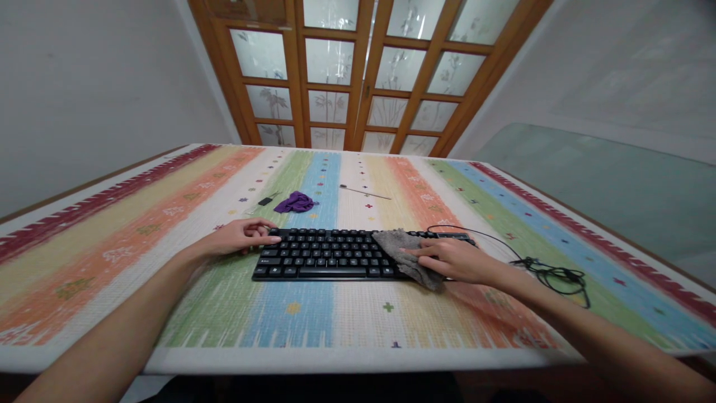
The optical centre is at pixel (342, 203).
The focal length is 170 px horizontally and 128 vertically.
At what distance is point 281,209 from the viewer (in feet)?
1.442

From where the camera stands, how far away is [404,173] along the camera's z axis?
2.264ft

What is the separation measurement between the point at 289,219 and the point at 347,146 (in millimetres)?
2088

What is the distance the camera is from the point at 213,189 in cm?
50.1

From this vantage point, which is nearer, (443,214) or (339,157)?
(443,214)

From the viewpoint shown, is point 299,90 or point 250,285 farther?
point 299,90

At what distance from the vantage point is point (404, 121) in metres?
1.954

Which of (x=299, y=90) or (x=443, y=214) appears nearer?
(x=443, y=214)

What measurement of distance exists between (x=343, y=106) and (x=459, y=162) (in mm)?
1525

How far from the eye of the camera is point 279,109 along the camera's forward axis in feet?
5.859

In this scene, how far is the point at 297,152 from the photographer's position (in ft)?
2.582

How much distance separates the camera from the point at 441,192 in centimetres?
58.9

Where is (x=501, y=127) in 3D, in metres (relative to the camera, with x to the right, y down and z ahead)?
(1.506, -0.950, 1.648)

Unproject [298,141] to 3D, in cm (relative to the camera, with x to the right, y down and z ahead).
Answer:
(-53.9, -98.2, 211.6)

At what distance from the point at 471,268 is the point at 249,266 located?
0.359 meters

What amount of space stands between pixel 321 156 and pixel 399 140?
1.737m

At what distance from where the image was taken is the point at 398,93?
1707 millimetres

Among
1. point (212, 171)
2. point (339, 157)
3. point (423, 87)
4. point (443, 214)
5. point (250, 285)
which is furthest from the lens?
point (423, 87)

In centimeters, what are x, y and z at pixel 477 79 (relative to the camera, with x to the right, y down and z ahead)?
(123.3, -149.5, 159.3)

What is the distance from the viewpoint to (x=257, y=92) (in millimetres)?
1673

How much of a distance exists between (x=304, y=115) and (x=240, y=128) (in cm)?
74.6

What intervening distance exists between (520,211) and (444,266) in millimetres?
500

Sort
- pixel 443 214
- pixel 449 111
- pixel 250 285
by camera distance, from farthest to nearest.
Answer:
pixel 449 111, pixel 443 214, pixel 250 285
